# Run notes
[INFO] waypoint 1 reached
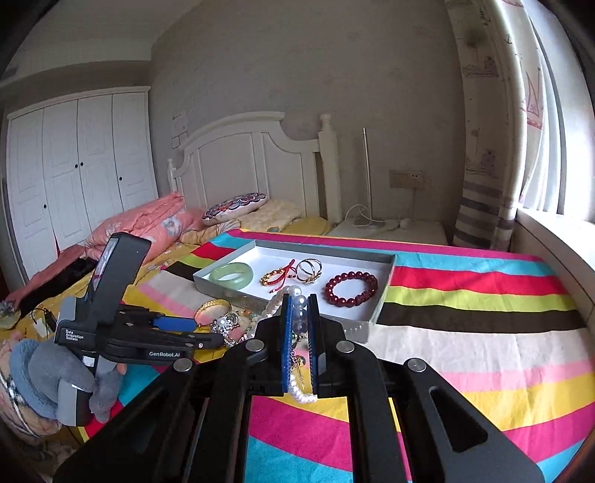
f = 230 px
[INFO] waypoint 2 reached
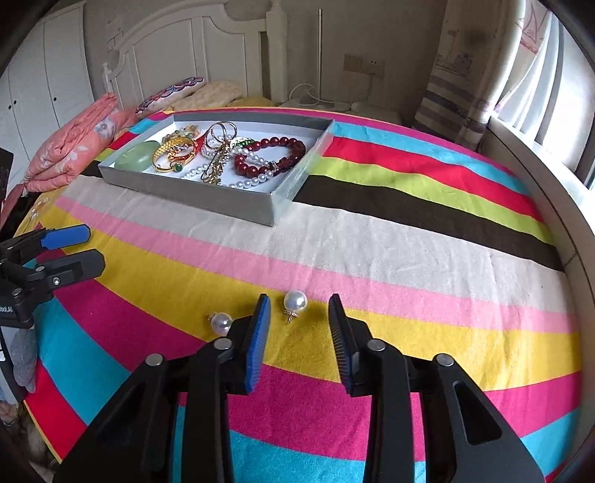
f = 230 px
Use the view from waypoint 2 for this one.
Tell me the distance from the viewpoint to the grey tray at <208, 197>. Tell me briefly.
Around 6.8 inches.

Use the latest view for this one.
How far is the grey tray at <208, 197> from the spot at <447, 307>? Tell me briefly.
Looks like 7.8 inches.

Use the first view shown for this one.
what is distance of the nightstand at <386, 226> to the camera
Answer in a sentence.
Its depth is about 38.7 inches.

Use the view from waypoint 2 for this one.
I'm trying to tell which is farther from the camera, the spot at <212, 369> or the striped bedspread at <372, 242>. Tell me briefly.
The striped bedspread at <372, 242>, I'd say.

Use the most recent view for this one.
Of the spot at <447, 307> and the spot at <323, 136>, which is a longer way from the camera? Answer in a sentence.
The spot at <323, 136> is farther.

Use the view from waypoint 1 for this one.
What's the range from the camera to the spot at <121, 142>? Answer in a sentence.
The depth is 63.6 inches.

